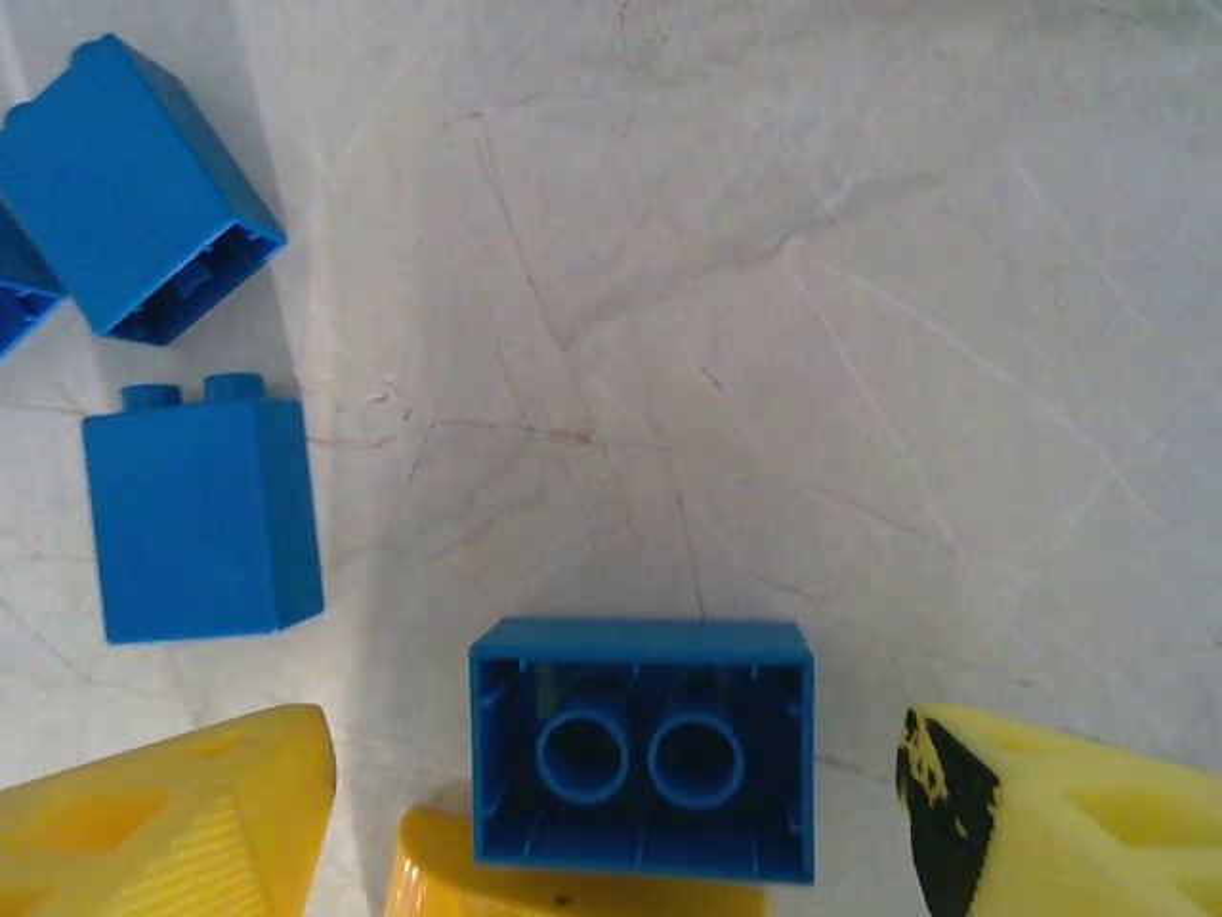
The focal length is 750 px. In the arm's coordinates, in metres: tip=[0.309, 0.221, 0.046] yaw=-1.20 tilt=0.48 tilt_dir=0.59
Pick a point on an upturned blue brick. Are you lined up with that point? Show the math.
Upturned blue brick: at (642, 746)
Going straight down, the gripper lands at: (625, 708)
Error right in the image ≈ 0.002 m
Error up in the image ≈ -0.007 m
Image right, in the arm's axes = (cos(yaw), sin(yaw)) = (cos(-1.20), sin(-1.20)) = (0.362, -0.932)
Image up, in the arm's axes = (-sin(yaw), cos(yaw)) = (0.932, 0.362)
Move = error right * image right + error up * image up = 0.002 * (0.362, -0.932) + (-0.007) * (0.932, 0.362) = (-0.006, -0.004) m
New position = tip + move = (0.309, 0.221) + (-0.006, -0.004) = (0.303, 0.217) m
Length of the move = sqrt((-0.006)^2 + (-0.004)^2) = 0.007 m
Lined up (within 0.02 m)? 0.007 < 0.02, so yes
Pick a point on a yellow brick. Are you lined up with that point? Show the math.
Yellow brick: at (430, 870)
Going straight down, the gripper lands at: (625, 708)
Error right in the image ≈ -0.031 m
Error up in the image ≈ -0.029 m
Image right, in the arm's axes = (cos(yaw), sin(yaw)) = (cos(-1.20), sin(-1.20)) = (0.362, -0.932)
Image up, in the arm's axes = (-sin(yaw), cos(yaw)) = (0.932, 0.362)
Move = error right * image right + error up * image up = -0.031 * (0.362, -0.932) + (-0.029) * (0.932, 0.362) = (-0.038, 0.018) m
New position = tip + move = (0.309, 0.221) + (-0.038, 0.018) = (0.271, 0.239) m
Length of the move = sqrt((-0.038)^2 + 0.018^2) = 0.042 m
Lined up (within 0.02 m)? 0.042 >= 0.02, so no
